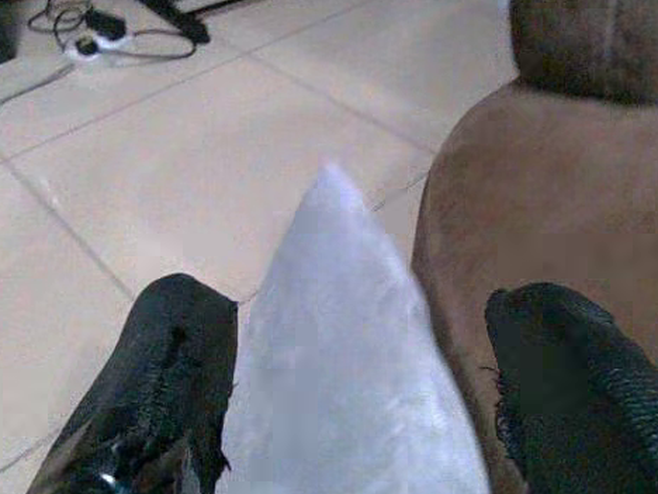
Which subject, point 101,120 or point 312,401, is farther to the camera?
point 101,120

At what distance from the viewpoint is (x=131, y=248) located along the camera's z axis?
0.847 meters

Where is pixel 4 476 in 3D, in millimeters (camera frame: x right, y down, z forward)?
(-362, 256, 627)

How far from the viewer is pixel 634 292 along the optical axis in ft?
0.919

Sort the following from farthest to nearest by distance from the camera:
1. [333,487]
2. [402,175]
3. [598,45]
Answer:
1. [402,175]
2. [598,45]
3. [333,487]

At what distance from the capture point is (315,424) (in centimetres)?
26.9

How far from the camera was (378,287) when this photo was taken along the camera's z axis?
12.05 inches

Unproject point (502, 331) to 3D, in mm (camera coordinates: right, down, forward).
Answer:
(31, 15, 103)

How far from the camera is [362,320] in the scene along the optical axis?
0.957 feet

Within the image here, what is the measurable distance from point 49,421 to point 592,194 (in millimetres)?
635

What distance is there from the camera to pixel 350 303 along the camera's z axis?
0.299m

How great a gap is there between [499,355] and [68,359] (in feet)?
2.391

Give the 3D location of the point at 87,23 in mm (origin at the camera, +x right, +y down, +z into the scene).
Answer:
(-519, -480, 1218)

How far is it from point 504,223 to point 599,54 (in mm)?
156

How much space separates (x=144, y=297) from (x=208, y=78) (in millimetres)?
1171

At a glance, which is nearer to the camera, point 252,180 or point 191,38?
point 252,180

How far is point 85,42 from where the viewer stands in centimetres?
118.4

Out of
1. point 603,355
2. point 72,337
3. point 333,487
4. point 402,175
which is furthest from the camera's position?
point 402,175

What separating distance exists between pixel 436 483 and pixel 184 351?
191mm

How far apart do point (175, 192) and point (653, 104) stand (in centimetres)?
70.6

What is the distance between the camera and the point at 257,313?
1.155 feet

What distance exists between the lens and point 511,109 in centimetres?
43.3

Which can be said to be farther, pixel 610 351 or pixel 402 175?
pixel 402 175
